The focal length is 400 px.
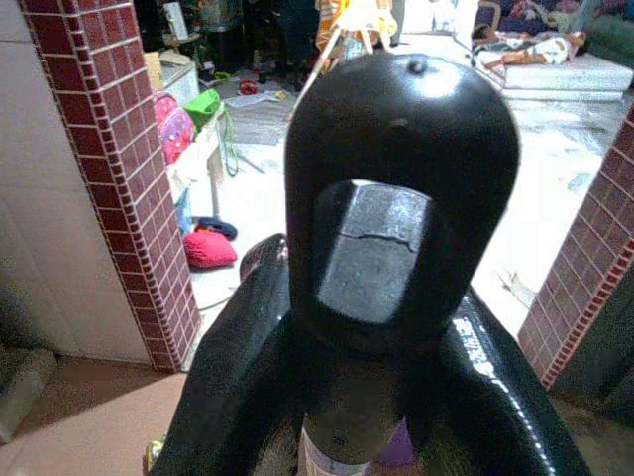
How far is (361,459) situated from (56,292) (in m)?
0.942

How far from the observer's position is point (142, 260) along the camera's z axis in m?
0.755

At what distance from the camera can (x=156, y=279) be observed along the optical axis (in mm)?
797

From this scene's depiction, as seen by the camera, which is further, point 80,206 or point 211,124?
point 211,124

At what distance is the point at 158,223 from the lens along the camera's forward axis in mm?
795

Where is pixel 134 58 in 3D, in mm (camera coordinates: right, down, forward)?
(-301, -291, 664)

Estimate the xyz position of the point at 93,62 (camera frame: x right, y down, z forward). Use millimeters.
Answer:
(-310, -238, 559)

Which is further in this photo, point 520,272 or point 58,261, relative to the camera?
point 520,272

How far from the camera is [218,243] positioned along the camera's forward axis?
1.245 metres

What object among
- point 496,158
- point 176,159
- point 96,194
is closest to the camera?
point 496,158

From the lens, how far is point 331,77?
0.198 ft

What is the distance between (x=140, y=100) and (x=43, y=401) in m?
0.697

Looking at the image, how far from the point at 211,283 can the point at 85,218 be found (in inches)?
20.54

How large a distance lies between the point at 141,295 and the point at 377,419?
2.721ft

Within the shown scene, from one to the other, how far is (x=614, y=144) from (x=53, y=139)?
0.960 metres

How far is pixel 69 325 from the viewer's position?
91.2 cm

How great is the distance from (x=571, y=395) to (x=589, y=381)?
2.38 inches

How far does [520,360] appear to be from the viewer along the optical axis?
0.063 meters

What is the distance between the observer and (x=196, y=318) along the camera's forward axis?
1044mm

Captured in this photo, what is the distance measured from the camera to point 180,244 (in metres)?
0.921

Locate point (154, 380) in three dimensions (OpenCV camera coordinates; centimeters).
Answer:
(-38.0, 33.7, 94.1)

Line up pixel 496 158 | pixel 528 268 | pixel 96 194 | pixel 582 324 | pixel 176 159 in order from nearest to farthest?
pixel 496 158
pixel 96 194
pixel 582 324
pixel 176 159
pixel 528 268

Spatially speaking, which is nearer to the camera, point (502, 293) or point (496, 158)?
point (496, 158)
